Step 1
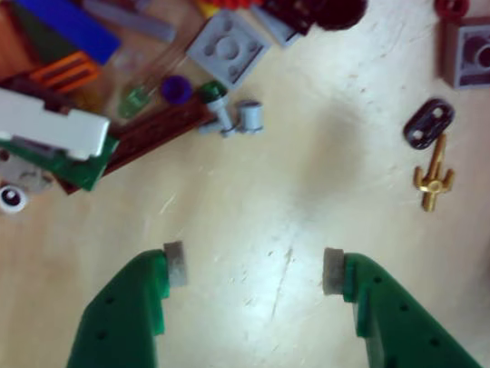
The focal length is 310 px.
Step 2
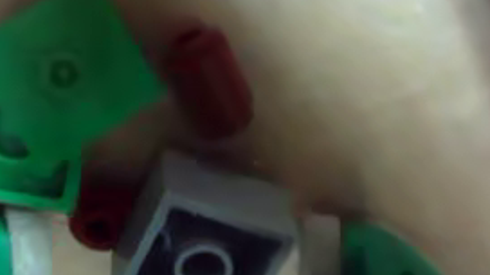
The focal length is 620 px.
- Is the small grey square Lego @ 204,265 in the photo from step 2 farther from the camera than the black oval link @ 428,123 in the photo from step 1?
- No.
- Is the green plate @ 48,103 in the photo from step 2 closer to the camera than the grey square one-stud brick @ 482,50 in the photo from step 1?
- Yes.
